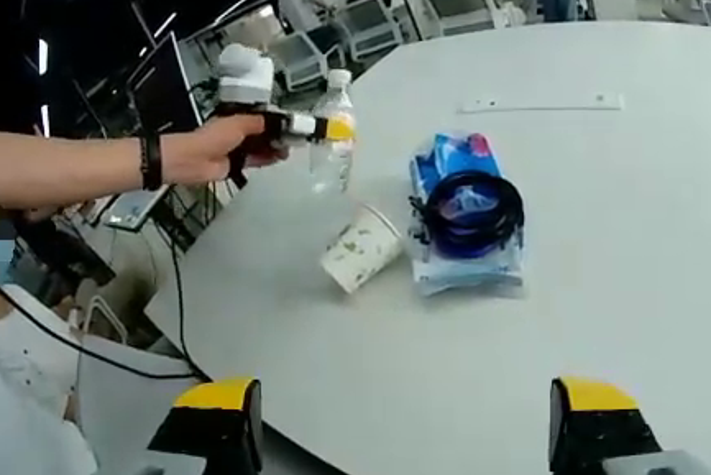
the white paper cup seen at (366, 245) observed depth	35.2 centimetres
3D distance between the white paper cup seen at (366, 245) and the bottle seen at (330, 156)	14.7 centimetres
the bottle distance from viewpoint	43.4 centimetres
the white paper cup seen at (366, 245) grasp width	5.5 centimetres
length (the white paper cup seen at (366, 245))	8.1 centimetres
